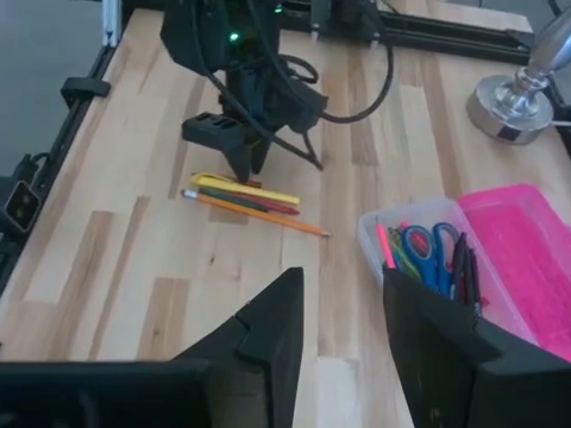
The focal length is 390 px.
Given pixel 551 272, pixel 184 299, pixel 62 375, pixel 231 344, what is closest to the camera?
pixel 62 375

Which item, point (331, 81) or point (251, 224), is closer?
point (251, 224)

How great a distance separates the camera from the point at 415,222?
471mm

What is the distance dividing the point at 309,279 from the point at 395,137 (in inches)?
10.62

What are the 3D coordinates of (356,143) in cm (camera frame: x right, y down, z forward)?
(10.3, -10.2, 55.6)

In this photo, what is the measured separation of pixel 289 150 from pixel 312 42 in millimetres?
296

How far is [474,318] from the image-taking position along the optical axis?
0.07 metres

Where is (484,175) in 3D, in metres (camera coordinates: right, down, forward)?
(0.292, -0.056, 0.548)

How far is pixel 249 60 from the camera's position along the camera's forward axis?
374 millimetres

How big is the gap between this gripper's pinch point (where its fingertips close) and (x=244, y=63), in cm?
31.8

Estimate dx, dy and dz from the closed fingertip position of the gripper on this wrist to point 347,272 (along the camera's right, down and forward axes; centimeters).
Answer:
(5.6, 4.9, 33.8)

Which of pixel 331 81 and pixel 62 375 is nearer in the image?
pixel 62 375

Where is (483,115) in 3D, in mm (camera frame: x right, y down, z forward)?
(311, -154, 588)

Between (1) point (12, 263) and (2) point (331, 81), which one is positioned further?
(2) point (331, 81)

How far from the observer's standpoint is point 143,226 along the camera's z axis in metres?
0.45

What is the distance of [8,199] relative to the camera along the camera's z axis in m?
0.40

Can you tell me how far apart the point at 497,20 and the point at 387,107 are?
0.39 metres

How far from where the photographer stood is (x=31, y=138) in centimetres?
158.4

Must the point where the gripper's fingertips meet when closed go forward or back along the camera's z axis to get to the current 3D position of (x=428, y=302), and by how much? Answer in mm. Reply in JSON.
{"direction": "back", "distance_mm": 28}

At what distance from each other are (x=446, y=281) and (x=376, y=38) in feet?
1.52

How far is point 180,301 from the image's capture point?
0.41 m

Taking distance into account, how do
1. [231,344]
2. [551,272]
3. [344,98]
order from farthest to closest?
[344,98] → [551,272] → [231,344]

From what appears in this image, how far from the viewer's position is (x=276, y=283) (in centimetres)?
9.4

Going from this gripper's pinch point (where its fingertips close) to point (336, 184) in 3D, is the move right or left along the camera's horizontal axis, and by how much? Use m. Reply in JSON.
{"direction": "right", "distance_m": 0.051}

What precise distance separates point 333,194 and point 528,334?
27.0 cm

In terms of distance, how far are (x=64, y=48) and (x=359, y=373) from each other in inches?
82.54

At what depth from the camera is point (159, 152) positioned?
1.679ft
